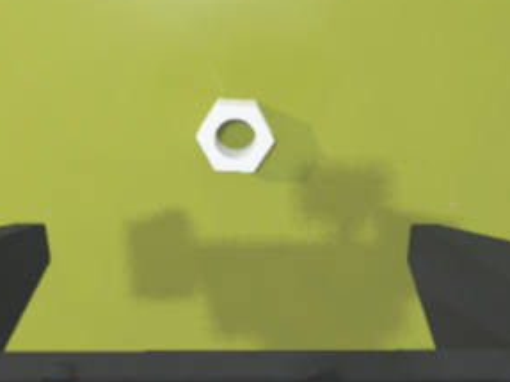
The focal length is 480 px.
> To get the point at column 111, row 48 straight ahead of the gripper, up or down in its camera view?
up
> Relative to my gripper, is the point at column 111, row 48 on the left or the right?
left
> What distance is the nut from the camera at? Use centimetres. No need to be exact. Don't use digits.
twenty-four centimetres
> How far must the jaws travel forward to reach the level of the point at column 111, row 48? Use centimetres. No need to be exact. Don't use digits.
thirteen centimetres
